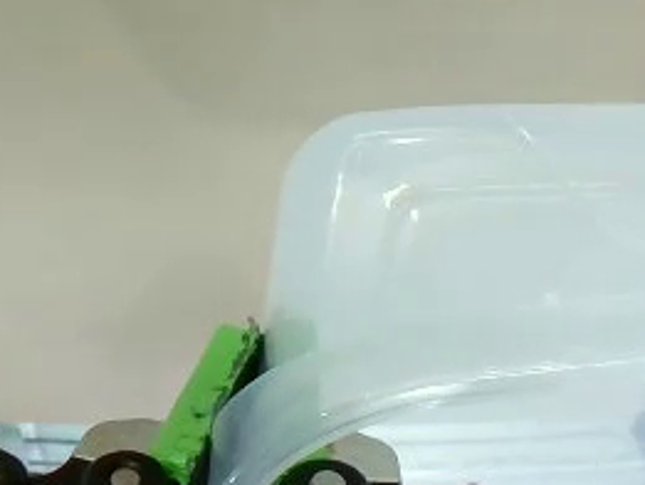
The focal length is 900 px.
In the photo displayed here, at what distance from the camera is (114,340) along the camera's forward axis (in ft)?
1.33

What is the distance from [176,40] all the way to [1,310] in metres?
0.16

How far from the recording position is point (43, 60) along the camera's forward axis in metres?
0.31

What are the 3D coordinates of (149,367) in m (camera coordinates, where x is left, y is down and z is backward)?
(0.082, 0.061, -0.422)

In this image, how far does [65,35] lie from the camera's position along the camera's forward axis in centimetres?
30.8

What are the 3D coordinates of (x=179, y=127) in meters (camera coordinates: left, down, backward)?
(0.054, -0.044, -0.337)

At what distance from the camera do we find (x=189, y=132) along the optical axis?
0.34 m

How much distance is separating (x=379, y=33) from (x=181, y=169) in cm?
9.5

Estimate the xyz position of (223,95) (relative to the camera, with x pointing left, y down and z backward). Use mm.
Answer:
(36, -55, -329)

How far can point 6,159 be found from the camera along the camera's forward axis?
340 mm

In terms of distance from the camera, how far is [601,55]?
331mm

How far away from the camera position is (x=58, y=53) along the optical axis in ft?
1.02

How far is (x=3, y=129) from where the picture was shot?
33.1cm

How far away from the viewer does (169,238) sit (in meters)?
0.37
